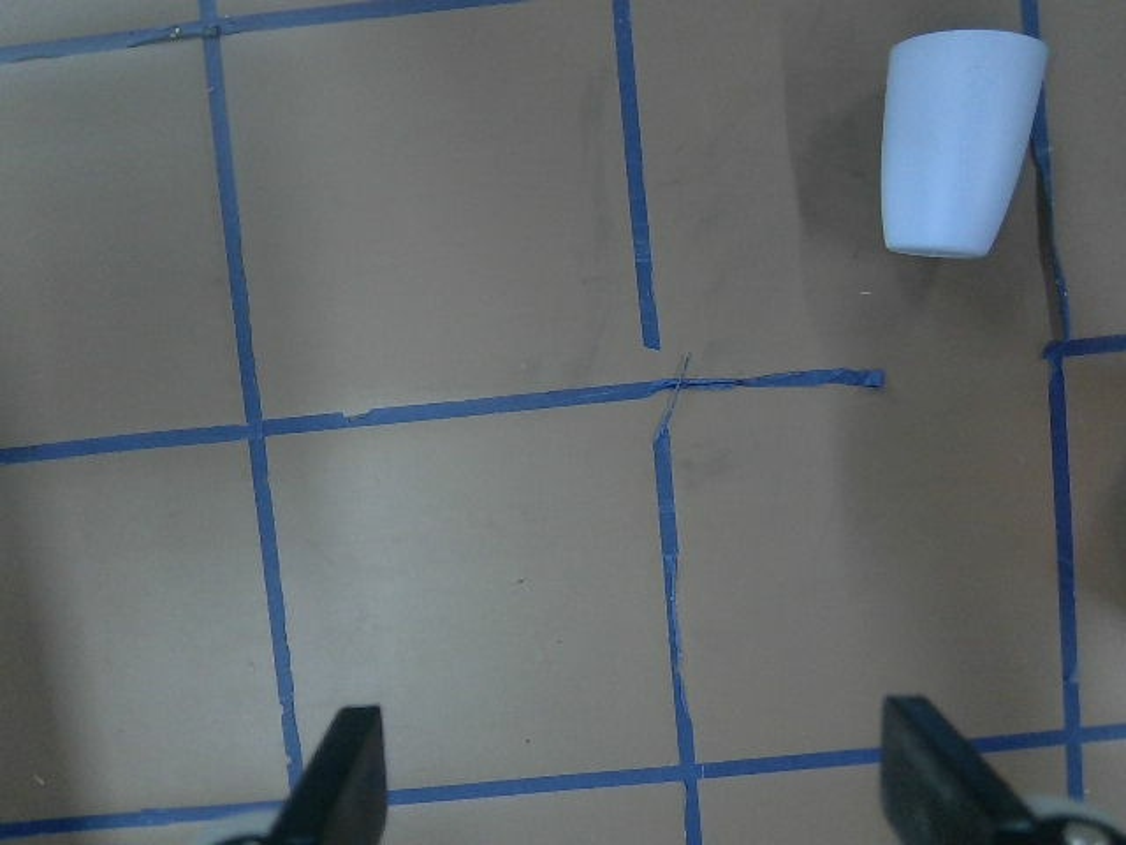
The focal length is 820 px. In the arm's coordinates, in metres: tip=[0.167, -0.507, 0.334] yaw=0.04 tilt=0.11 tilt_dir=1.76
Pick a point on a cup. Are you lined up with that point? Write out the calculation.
Cup: at (963, 87)
Where the gripper would land: (598, 515)
Gap right in the picture ≈ 0.190 m
Gap up in the picture ≈ 0.225 m
Picture right, in the arm's axes = (cos(yaw), sin(yaw)) = (cos(0.04), sin(0.04)) = (0.999, 0.040)
Picture up, in the arm's axes = (-sin(yaw), cos(yaw)) = (-0.040, 0.999)
Move = gap right × picture right + gap up × picture up = 0.190 × (0.999, 0.040) + 0.225 × (-0.040, 0.999) = (0.181, 0.232) m
Goal = tip + move = (0.167, -0.507) + (0.181, 0.232) = (0.348, -0.275) m
Distance to move = √(0.181² + 0.232²) = 0.294 m
Lined up (within 0.02 m)? 0.294 ≥ 0.02, so no
